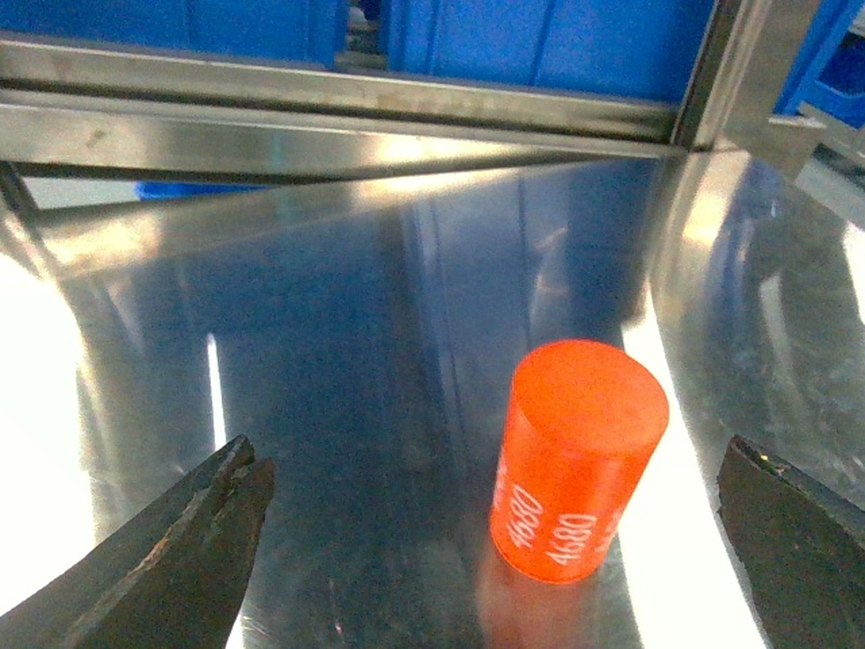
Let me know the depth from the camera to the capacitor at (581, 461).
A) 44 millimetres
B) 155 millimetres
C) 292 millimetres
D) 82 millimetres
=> B
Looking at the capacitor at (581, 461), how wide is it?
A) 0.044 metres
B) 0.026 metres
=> A
